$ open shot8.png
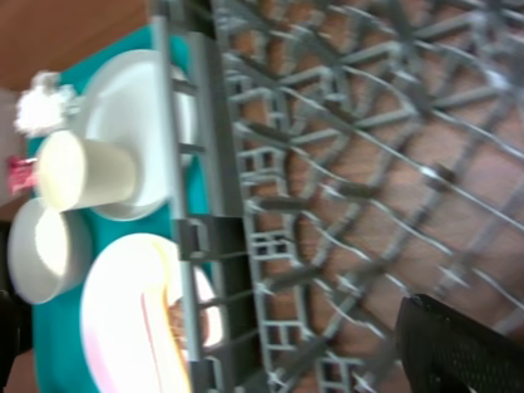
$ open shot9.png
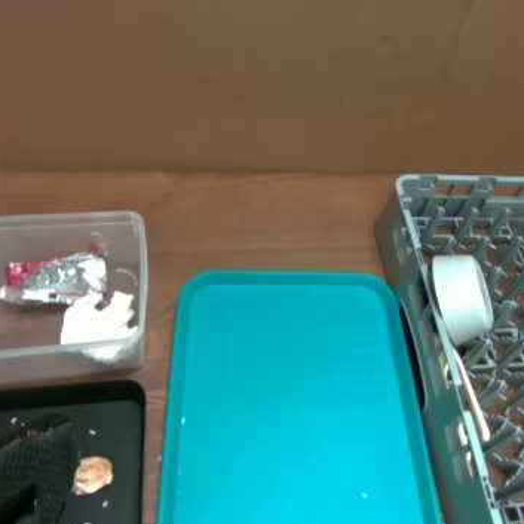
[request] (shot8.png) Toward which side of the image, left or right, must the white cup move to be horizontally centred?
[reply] right
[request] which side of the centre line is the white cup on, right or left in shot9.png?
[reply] right
